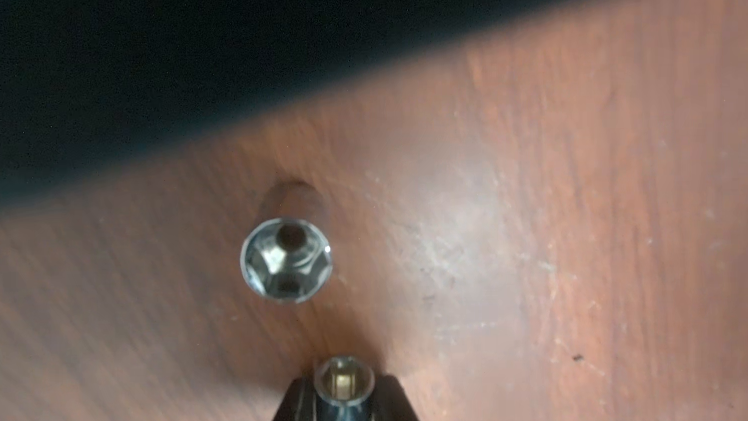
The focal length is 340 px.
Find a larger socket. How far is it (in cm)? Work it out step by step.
Pixel: (286, 260)
Edges: (255, 226), (332, 261)
Span in the image = √((332 - 255)² + (261 - 226)²) = 85 px
Actual span ≈ 1.7 cm
Depth = focal length · actual span / span in the image = 340 · 1.7 / 85 = 6.8 cm
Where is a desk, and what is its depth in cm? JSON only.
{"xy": [602, 148], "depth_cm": 8.4}
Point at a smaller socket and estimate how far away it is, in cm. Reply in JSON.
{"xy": [345, 417], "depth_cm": 7.9}
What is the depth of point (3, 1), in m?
0.065
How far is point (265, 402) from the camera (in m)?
0.101
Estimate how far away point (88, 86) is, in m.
0.071
